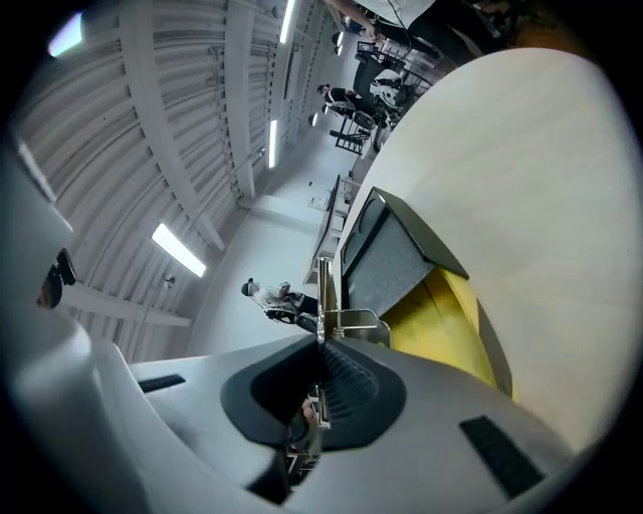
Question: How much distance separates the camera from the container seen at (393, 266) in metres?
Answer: ~0.2 meters

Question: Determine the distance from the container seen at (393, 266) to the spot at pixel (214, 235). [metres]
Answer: ~3.2 meters

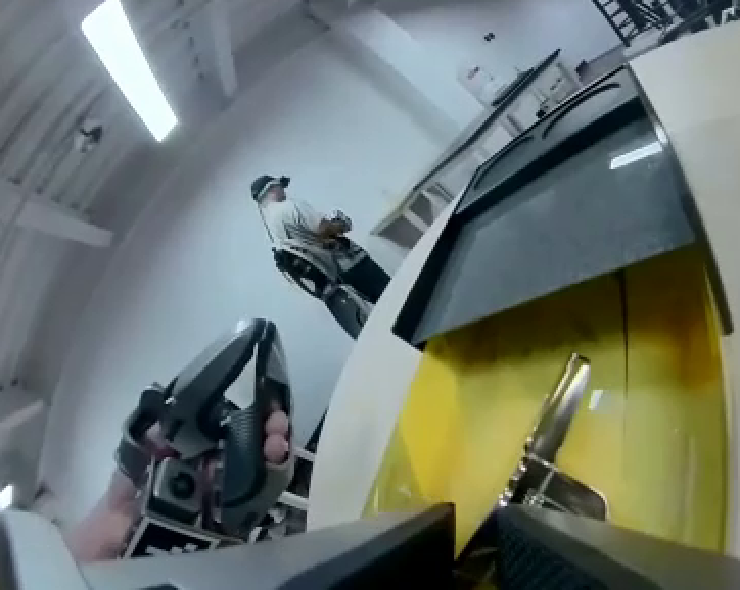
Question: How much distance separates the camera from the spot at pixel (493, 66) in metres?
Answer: ~3.5 meters

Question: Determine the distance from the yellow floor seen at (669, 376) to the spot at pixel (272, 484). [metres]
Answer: ~0.2 meters

